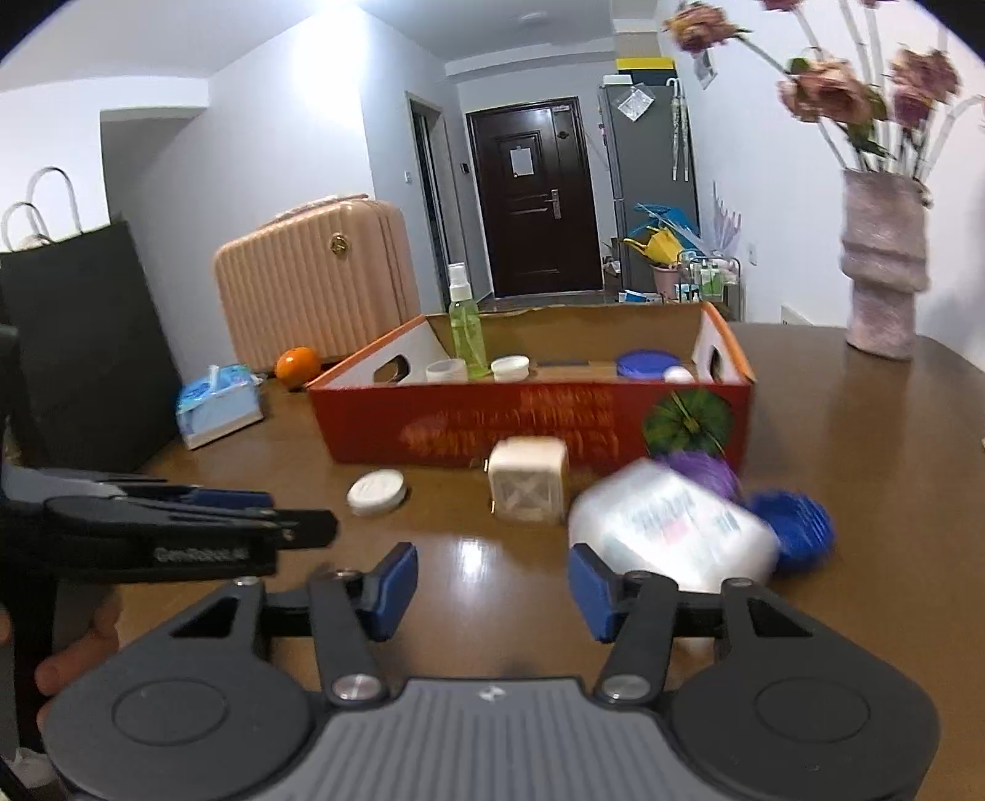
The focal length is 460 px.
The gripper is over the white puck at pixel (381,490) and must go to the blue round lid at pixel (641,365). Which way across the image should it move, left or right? right
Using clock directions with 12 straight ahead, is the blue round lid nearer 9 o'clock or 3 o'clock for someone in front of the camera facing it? 9 o'clock
